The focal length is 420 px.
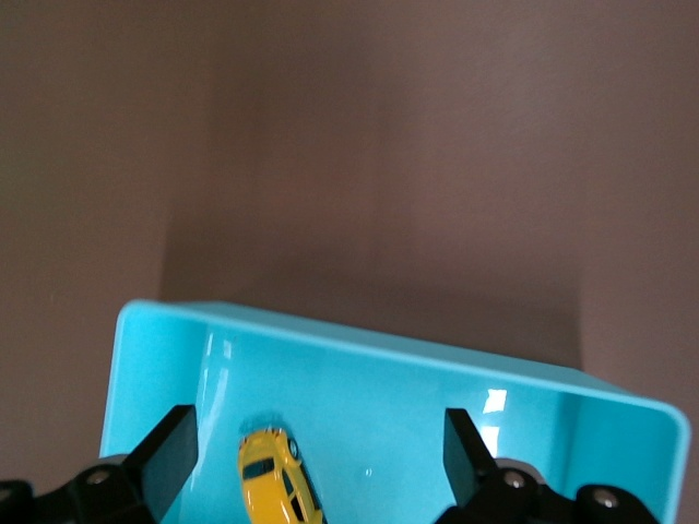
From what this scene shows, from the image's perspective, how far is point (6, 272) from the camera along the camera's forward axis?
380mm

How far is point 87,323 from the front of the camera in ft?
1.208

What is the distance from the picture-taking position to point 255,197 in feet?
1.129

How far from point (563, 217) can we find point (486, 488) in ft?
0.846

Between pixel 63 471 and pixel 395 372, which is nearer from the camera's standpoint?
pixel 395 372

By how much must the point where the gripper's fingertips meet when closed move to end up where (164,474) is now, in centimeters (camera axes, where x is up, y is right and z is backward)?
(-0.2, -4.5, 4.0)

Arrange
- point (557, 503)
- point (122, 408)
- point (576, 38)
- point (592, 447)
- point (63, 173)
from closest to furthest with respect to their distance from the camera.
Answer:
1. point (557, 503)
2. point (122, 408)
3. point (592, 447)
4. point (576, 38)
5. point (63, 173)

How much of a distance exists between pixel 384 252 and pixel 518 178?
11.4cm

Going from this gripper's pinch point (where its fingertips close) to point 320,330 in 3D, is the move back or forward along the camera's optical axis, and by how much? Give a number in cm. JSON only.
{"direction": "forward", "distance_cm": 12.7}

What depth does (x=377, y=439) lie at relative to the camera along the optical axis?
32.9cm

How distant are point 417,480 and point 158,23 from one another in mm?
431

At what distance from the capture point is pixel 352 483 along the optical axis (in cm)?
33.3

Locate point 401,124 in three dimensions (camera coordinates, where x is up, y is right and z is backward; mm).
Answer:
(107, 38, -327)

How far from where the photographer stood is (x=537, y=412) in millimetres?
313

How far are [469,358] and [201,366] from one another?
0.705 ft

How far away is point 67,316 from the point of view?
1.218ft

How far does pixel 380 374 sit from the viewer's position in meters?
0.328

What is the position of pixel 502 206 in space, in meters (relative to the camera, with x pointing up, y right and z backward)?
(0.043, 0.113, -0.316)

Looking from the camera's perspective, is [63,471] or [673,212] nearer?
[673,212]

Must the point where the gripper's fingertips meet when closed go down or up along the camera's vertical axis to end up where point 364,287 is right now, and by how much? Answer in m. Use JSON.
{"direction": "up", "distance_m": 0.041}

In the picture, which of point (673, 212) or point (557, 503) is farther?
point (673, 212)

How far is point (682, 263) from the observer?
29.9cm

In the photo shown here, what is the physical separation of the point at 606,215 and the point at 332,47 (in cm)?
24.5

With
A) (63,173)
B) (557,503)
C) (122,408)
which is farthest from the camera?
(63,173)

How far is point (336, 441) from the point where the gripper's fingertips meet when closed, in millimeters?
189

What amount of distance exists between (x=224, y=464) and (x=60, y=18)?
0.412 meters

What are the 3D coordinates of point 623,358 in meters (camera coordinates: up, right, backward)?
(-0.069, 0.197, -0.305)
